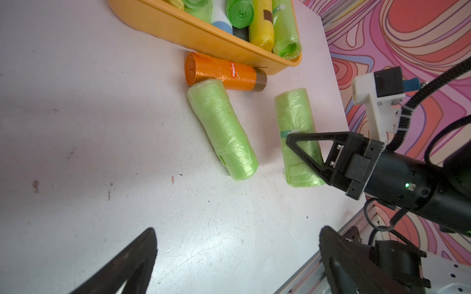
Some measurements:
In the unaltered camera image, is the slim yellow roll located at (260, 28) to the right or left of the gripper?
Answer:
Right.
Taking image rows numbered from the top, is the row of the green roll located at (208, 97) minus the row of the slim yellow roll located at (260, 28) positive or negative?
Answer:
Positive.
